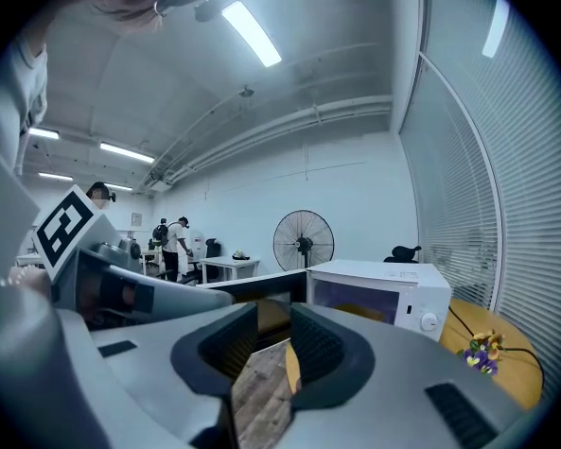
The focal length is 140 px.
Point <189, 131> or point <283, 239>: which one is farther away from the camera? -> Point <189, 131>
How far from point <342, 225> is point <231, 147>? Round it. -> 222 cm
Estimate how far from the lens point <319, 161> is. Round it. -> 204 cm
